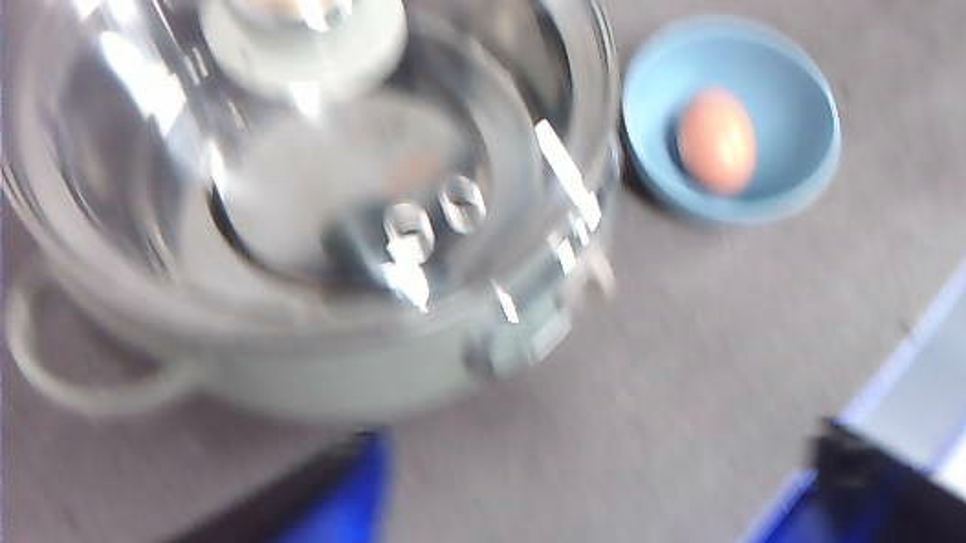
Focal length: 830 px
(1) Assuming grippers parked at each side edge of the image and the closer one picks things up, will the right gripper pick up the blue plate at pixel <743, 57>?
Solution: yes
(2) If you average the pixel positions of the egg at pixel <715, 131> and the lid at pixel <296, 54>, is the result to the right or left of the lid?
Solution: right
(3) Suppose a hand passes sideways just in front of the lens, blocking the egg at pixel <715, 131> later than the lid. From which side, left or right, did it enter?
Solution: left
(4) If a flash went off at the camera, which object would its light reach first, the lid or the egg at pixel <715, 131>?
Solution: the lid
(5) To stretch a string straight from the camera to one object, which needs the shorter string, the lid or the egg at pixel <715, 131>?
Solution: the lid
